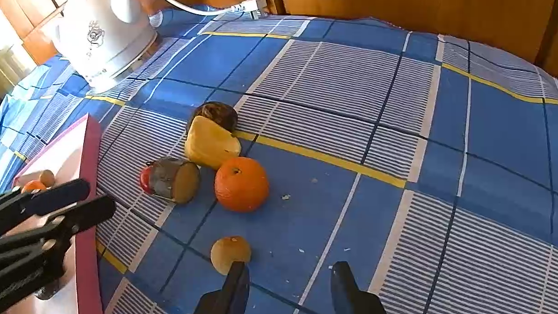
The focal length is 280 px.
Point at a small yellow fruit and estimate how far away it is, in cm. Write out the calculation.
Position in the image: (230, 249)
Endpoints: (211, 263), (247, 242)
Span in pixels = √((247 - 211)² + (263 - 242)²) = 42 px
Physical span ≈ 2.7 cm
Depth = focal length × physical span / span in pixels = 280 × 2.7 / 42 = 18.0 cm
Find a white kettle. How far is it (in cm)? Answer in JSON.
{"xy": [103, 32], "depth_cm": 28.7}
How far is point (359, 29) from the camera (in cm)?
29.1
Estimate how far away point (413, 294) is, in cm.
15.6
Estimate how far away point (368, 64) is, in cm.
25.9
